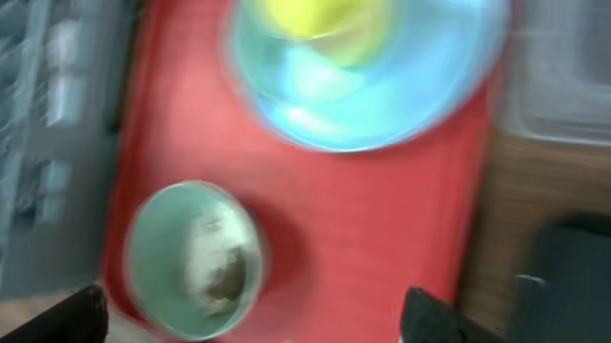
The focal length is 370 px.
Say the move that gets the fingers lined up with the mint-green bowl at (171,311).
71 mm to the left / 170 mm down
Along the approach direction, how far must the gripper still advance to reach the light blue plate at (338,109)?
about 209 mm
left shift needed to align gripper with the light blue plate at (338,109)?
no
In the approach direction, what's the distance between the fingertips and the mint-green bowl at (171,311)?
about 163 mm
